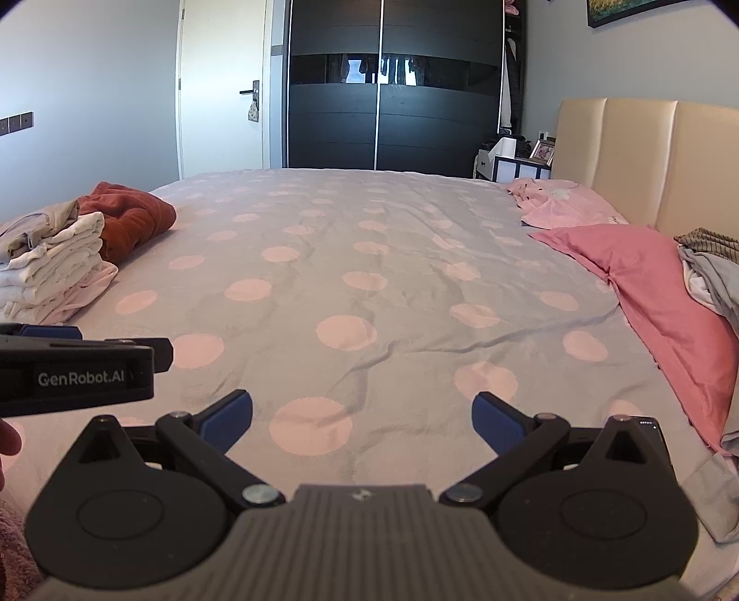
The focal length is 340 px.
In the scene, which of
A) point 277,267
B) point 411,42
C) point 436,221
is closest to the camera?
point 277,267

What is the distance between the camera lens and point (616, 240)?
0.644 metres

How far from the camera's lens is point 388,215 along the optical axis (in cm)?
91.0

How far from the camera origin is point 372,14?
73.80 inches

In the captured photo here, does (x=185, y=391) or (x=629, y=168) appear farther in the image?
(x=629, y=168)

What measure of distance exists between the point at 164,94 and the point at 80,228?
2630mm

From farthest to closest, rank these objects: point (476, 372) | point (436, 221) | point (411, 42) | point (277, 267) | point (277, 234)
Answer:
point (411, 42) → point (436, 221) → point (277, 234) → point (277, 267) → point (476, 372)

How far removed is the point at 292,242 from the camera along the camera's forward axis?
69.3cm

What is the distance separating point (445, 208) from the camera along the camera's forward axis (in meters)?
1.018

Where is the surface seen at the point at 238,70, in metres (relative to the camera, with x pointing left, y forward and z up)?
(1.001, 2.134, 1.888)

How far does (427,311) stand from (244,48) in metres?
2.777

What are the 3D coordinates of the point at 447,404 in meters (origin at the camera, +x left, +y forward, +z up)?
(-0.081, 0.321, -0.093)

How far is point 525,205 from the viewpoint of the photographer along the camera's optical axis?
112.0 cm

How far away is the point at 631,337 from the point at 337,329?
460 millimetres

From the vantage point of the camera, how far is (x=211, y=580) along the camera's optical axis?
3.3 centimetres

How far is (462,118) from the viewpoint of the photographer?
2.242 metres

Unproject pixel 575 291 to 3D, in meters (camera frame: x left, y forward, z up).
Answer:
(-0.393, 0.558, 0.032)

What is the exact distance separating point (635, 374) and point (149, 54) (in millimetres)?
3175

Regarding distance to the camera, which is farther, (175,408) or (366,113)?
(366,113)

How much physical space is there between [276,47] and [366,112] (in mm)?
905

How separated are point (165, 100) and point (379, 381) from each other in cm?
300.7

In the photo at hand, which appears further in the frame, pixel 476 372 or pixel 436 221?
pixel 436 221

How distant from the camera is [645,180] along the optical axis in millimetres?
821
